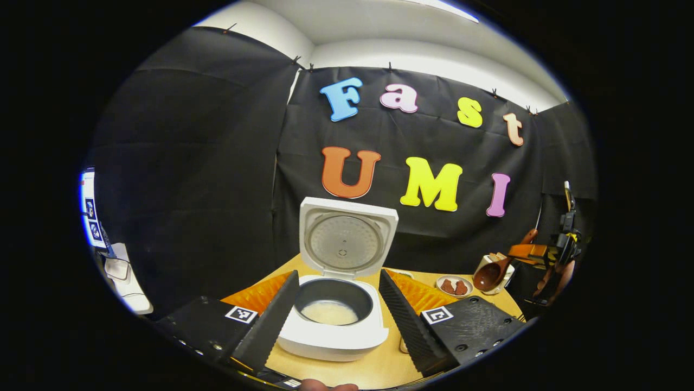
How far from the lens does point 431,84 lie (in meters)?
0.728

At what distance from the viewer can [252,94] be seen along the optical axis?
2.092 feet

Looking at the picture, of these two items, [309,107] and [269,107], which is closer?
[269,107]

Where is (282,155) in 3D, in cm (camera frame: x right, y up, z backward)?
(-36.7, 28.0, -90.3)

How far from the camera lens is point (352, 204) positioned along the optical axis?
1.277 feet

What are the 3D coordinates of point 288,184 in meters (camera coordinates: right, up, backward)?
(-0.332, 0.090, -0.925)

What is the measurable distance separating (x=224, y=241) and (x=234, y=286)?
1.114 ft

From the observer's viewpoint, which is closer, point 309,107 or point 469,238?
point 469,238

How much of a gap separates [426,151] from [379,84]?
0.535 meters

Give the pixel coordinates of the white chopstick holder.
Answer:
(497, 289)

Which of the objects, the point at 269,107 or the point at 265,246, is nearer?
the point at 269,107

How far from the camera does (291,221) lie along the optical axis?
37.48 inches

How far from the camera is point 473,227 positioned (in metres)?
0.758

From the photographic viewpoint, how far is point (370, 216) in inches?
14.81

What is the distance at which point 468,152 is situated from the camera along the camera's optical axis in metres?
0.745

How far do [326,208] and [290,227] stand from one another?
0.672 metres

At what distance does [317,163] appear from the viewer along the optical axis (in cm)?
89.6

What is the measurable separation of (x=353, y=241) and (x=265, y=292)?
1.040ft
